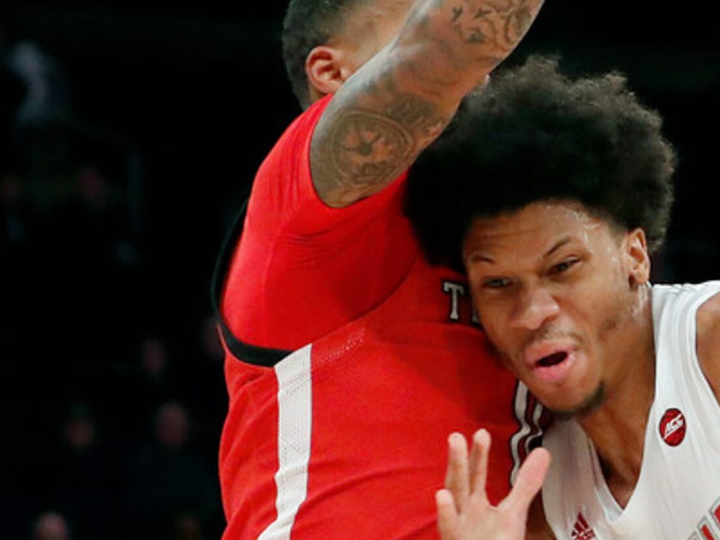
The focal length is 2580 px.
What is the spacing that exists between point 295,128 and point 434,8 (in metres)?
0.35

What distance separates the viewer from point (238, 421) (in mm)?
4227

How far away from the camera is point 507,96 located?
13.5 ft

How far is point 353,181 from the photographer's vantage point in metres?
3.83

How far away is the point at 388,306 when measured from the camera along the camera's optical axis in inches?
162

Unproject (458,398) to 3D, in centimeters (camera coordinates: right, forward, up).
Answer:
(16, 414, -21)

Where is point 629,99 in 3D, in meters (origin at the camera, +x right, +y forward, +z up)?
(0.45, 4.29, 0.28)

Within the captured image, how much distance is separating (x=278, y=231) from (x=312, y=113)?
19 cm

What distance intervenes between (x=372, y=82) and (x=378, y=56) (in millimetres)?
71

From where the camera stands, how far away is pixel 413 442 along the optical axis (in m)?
4.09

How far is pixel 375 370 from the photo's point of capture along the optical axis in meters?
4.08

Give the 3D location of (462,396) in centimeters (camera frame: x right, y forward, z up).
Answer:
(16, 415, -20)

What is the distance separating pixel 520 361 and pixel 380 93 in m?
0.54

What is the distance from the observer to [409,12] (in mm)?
4041

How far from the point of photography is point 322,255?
12.9 ft

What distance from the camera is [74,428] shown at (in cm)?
1280

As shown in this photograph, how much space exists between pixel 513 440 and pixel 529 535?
177mm
